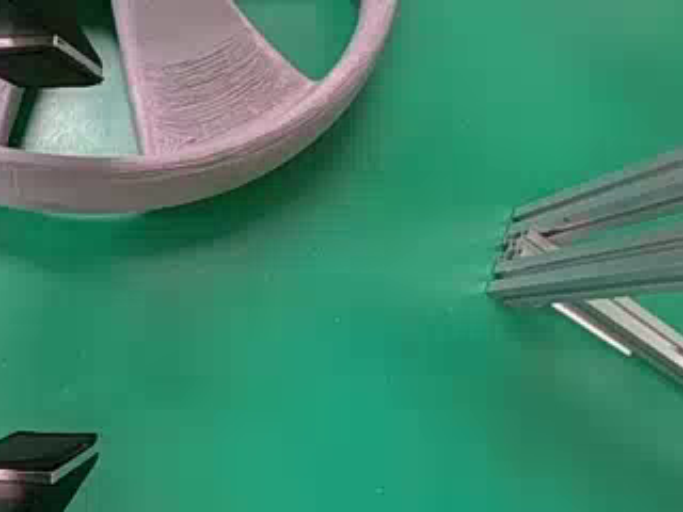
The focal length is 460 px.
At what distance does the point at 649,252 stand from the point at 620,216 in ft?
0.141

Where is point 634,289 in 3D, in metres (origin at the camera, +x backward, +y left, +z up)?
(-0.203, -0.127, -0.014)

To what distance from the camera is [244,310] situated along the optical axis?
8.56 inches

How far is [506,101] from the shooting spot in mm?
310

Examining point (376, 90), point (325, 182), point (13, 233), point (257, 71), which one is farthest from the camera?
point (376, 90)

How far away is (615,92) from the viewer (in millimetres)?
357

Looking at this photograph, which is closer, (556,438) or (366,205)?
(366,205)

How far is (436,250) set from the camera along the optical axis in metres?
0.266

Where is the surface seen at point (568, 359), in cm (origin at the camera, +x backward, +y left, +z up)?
(-29.0, -14.2, -6.5)

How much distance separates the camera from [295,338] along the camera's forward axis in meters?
0.225

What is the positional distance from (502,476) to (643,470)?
0.114 m

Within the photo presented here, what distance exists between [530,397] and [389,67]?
214 millimetres

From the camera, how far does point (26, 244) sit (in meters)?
0.187

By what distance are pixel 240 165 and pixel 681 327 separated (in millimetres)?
347

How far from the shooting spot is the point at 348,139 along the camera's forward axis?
0.257m

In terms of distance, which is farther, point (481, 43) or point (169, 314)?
point (481, 43)

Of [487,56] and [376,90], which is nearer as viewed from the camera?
[376,90]

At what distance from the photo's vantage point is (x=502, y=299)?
273 mm

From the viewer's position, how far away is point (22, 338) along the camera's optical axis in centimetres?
18.0

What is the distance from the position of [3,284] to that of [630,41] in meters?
0.458

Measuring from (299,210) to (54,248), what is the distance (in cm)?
11.3

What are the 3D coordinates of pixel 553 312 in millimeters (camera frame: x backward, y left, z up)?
(-292, -133, -36)

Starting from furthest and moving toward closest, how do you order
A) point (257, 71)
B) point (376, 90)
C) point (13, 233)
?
point (376, 90), point (257, 71), point (13, 233)
